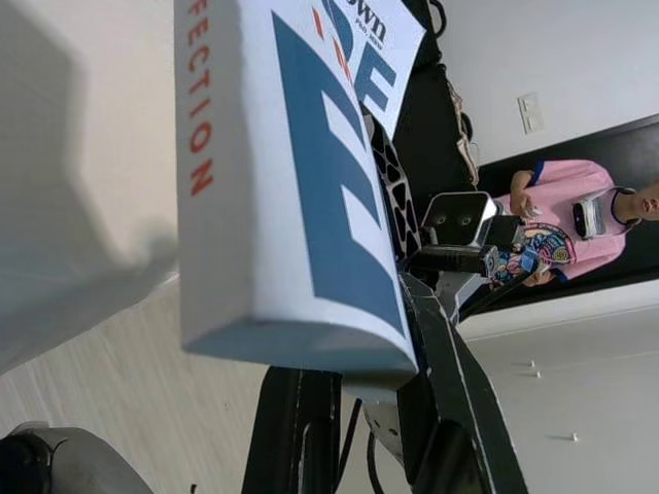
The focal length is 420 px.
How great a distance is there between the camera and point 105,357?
84.9cm

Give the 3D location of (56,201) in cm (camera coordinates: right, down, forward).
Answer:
(-13.4, -2.3, 20.2)

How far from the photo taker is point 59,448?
0.389m

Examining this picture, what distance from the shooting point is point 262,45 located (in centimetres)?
6.3

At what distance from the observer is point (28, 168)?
0.192 metres

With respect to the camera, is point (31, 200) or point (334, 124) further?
point (31, 200)

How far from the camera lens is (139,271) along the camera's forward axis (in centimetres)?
25.1

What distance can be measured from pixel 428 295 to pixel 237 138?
0.048 m

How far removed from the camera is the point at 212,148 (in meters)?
0.056

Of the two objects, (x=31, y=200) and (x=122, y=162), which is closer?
(x=31, y=200)

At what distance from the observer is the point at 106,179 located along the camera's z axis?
24.2 centimetres

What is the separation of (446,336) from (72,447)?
447mm

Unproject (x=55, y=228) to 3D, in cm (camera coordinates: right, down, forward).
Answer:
(-13.1, -0.9, 19.7)

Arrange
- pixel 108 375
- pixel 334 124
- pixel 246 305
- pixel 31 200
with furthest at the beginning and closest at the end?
pixel 108 375, pixel 31 200, pixel 334 124, pixel 246 305

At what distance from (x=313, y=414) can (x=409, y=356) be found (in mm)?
18

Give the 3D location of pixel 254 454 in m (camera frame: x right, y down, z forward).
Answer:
(-0.012, 0.031, 0.063)

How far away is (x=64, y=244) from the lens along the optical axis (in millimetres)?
201

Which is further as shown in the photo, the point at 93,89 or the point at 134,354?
the point at 134,354

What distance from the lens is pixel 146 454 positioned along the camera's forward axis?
87.0cm

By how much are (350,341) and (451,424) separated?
2.0cm

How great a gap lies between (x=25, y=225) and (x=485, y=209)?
0.217m

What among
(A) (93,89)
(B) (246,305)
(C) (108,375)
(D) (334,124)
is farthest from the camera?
(C) (108,375)

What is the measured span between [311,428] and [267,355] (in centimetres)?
1.5
